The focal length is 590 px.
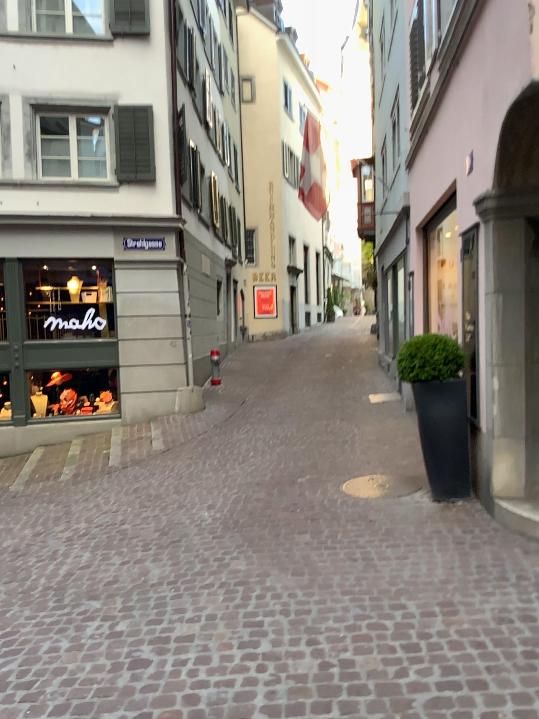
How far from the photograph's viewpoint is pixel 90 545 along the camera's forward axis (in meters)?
4.41

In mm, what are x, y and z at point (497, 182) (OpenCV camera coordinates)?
(1595, -1179, 4145)

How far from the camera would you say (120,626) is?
3047 millimetres

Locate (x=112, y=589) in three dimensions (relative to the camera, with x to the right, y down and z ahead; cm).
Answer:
(-93, 142, 354)

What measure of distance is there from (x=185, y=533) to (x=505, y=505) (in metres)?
2.30

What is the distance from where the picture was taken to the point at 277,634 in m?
2.78

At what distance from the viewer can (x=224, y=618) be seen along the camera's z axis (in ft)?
9.85

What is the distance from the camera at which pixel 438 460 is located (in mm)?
4746

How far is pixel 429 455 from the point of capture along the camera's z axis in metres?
4.75

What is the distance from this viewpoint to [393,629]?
107 inches

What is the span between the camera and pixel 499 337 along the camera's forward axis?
424cm

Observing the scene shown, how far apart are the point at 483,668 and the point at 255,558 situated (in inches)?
66.9

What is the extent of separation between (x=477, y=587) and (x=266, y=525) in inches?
67.7

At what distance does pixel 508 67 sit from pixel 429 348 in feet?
7.46

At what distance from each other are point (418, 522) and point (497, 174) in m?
2.49

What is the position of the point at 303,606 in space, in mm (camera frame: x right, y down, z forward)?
(178, 1305, 3041)

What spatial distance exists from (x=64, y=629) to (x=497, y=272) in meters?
3.54

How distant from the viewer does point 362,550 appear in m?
3.74
